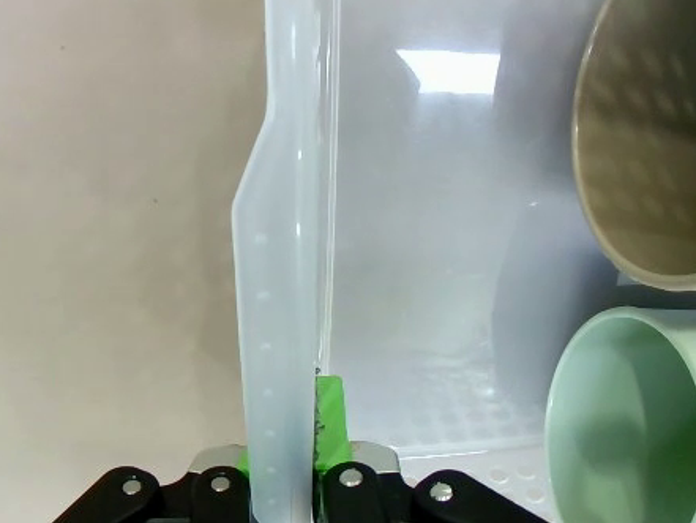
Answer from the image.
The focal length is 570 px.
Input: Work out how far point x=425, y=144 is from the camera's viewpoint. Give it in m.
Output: Approx. 0.173 metres
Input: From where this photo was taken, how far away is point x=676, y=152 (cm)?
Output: Approx. 18.0 centimetres
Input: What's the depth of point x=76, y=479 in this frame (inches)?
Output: Approx. 9.3 inches
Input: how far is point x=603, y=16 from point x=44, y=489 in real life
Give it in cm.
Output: Approx. 30.5 centimetres
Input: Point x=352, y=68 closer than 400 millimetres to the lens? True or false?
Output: True
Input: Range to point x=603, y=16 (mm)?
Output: Approx. 153 millimetres
